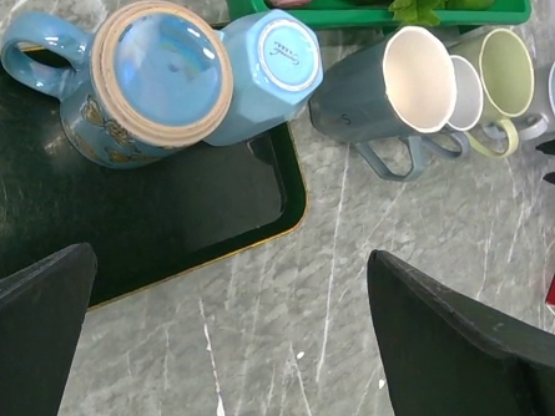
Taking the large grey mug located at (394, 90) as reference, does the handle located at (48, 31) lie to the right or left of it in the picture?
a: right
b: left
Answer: b: left
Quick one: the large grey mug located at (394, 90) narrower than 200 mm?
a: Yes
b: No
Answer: a: Yes
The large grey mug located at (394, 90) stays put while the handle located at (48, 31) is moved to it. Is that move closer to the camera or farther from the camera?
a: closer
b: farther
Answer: b: farther
